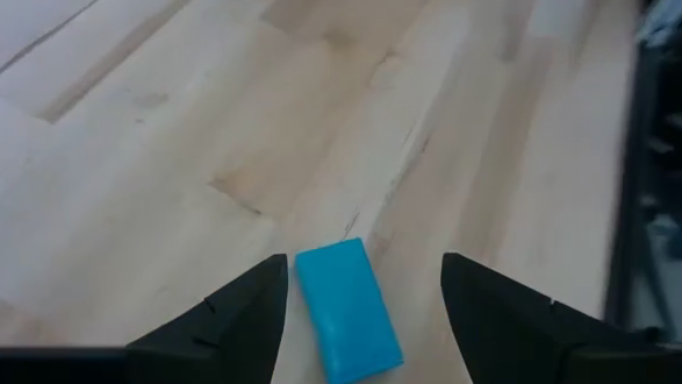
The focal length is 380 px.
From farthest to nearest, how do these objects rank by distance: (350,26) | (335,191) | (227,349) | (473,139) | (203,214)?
(350,26), (473,139), (335,191), (203,214), (227,349)

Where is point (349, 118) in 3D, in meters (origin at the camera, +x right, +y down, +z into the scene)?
(0.005, -0.046, 0.239)

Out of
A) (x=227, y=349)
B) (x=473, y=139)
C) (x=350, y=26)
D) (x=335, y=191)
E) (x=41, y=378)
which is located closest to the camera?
(x=41, y=378)

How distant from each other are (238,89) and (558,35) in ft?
0.890

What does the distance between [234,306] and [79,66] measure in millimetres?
217

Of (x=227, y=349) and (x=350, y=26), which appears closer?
(x=227, y=349)

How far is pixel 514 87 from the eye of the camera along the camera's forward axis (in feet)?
0.927

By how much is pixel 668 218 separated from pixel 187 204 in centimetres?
30.2

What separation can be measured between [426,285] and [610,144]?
0.621ft

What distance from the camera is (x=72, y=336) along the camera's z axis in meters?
0.158

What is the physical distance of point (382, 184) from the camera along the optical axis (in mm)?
223

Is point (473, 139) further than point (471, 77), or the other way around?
point (471, 77)

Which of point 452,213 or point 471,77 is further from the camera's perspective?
point 471,77

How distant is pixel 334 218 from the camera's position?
0.208 meters

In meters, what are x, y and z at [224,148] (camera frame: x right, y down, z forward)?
(-0.066, -0.025, 0.212)

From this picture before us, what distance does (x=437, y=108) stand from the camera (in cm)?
25.8

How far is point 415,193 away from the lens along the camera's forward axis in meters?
0.225

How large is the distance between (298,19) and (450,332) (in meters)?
0.225

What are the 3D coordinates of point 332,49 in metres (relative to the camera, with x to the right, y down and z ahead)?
(-0.006, -0.098, 0.261)

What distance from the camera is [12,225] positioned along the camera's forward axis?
0.172 metres

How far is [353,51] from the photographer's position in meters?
0.264

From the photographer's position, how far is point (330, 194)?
213 millimetres

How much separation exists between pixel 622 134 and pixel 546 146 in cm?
7.2
